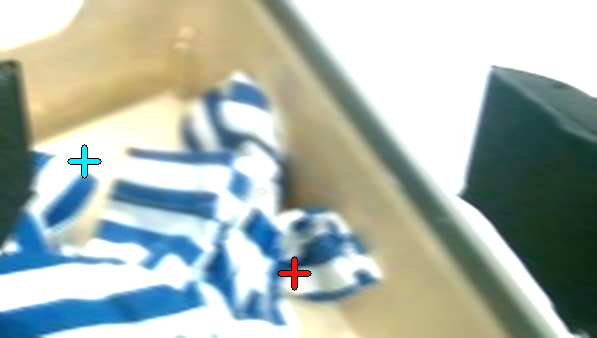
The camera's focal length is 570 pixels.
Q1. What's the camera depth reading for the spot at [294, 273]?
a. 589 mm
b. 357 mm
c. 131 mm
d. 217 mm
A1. d. 217 mm

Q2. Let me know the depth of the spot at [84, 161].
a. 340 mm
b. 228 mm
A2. b. 228 mm

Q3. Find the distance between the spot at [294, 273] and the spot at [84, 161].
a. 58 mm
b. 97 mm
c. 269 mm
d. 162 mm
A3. b. 97 mm

